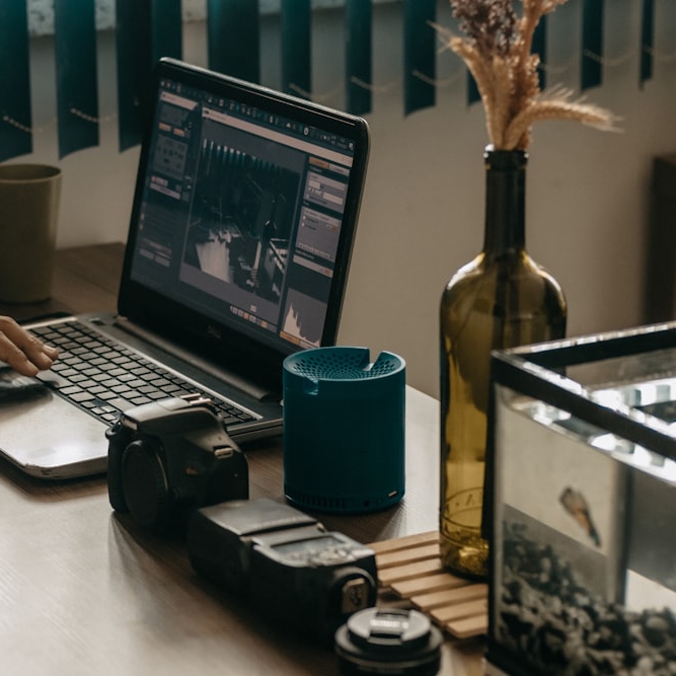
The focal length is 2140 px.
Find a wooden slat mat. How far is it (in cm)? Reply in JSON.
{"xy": [431, 585], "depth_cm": 142.3}
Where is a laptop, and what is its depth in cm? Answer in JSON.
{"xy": [193, 278], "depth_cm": 188.5}
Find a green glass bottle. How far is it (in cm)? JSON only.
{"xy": [467, 345], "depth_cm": 143.0}
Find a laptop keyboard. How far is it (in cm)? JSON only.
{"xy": [115, 374], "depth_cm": 183.5}
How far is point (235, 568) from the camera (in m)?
1.409
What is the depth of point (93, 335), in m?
1.957
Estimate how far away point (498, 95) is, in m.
1.349
